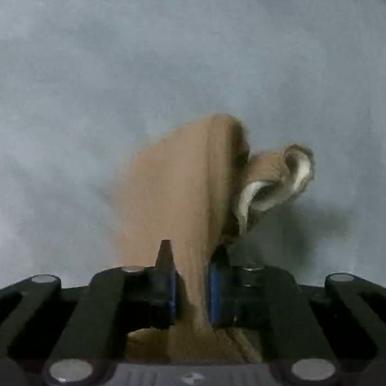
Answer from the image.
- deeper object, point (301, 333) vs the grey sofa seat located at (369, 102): The grey sofa seat located at (369, 102)
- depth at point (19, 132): 28.0 cm
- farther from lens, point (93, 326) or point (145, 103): Point (145, 103)
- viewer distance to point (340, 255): 20.9 cm
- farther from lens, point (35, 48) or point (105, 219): Point (35, 48)
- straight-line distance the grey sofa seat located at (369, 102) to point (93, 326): 26.4 cm
